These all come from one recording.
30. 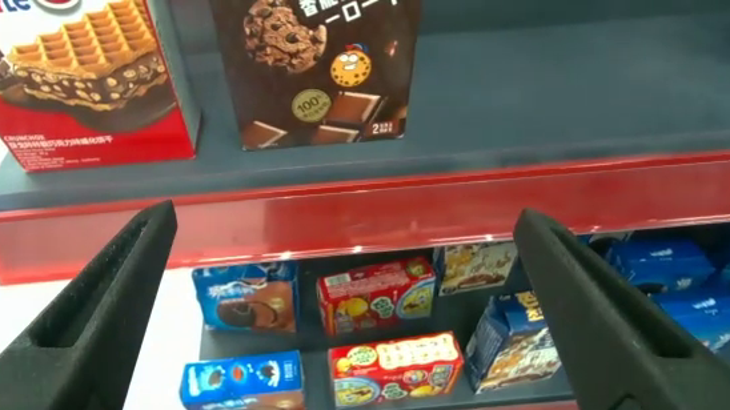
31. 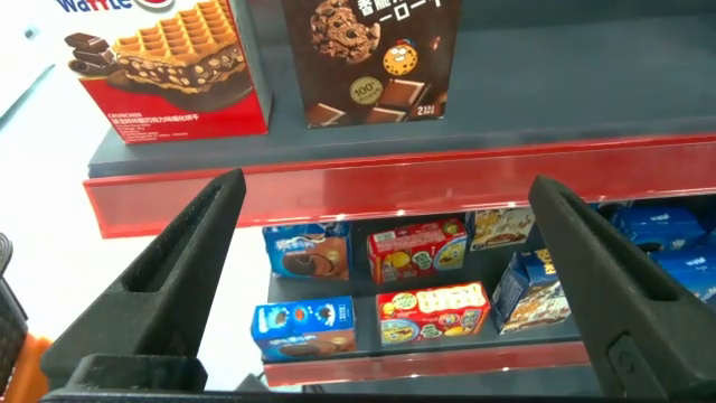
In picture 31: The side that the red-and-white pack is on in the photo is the left.
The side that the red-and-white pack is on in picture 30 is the left.
